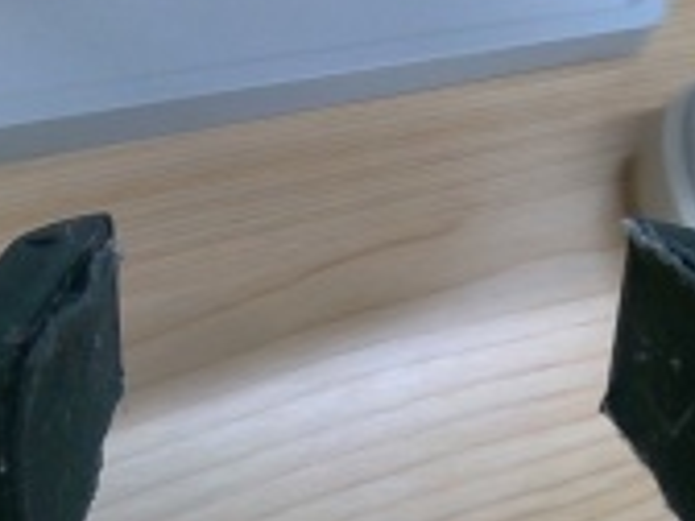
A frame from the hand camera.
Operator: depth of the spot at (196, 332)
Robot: 196mm
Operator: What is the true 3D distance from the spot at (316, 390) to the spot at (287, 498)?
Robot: 25mm
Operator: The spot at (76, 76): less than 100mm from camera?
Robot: No
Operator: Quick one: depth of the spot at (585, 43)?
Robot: 280mm
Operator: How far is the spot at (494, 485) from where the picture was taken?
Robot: 196mm
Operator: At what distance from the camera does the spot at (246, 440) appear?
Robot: 186mm
